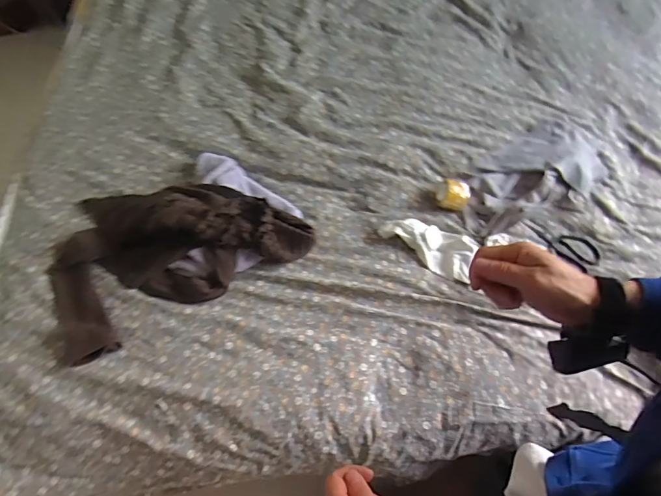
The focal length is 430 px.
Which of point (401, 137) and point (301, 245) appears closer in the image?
point (301, 245)

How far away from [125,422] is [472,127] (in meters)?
0.980

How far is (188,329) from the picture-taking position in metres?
0.825

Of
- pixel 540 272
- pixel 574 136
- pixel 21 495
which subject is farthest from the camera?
pixel 574 136

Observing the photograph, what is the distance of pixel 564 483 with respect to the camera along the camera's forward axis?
18.47 inches

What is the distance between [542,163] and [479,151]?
0.139 meters

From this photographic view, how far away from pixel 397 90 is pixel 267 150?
0.388 meters

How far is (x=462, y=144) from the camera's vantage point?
40.63 inches

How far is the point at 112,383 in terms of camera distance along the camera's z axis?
775mm

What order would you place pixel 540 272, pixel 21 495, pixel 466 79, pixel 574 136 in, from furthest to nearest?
1. pixel 466 79
2. pixel 574 136
3. pixel 21 495
4. pixel 540 272

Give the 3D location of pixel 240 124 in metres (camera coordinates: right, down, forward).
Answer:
(-0.229, -0.315, 1.088)

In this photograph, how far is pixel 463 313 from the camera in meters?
0.850

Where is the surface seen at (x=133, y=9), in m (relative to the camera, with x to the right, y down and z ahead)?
(-0.592, -0.718, 1.291)

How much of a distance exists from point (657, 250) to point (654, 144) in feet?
0.995

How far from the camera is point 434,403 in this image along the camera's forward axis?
777 millimetres

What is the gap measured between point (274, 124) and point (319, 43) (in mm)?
333

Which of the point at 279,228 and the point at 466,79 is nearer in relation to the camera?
the point at 279,228

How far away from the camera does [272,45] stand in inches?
48.24

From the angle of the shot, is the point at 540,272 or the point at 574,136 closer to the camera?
the point at 540,272

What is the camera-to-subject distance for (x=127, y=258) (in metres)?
0.903

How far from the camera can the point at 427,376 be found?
0.801 m

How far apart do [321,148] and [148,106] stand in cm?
47.2

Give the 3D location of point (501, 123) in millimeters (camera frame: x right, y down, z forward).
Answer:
(423, -307, 1057)
